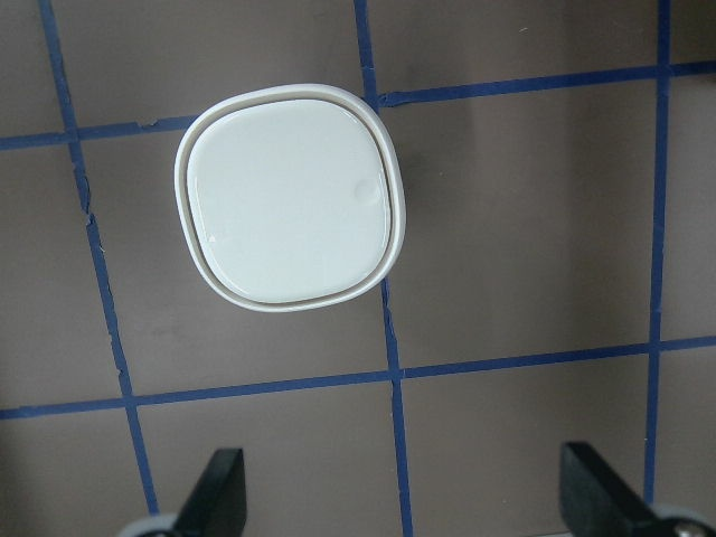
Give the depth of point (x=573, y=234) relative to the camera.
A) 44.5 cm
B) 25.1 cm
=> A) 44.5 cm
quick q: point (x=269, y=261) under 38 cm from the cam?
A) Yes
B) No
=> A) Yes
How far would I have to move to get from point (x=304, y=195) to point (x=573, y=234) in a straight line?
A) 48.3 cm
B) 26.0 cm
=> B) 26.0 cm
